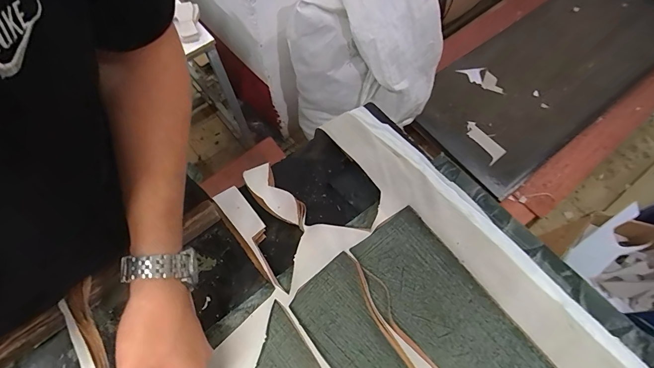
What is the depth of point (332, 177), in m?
0.44
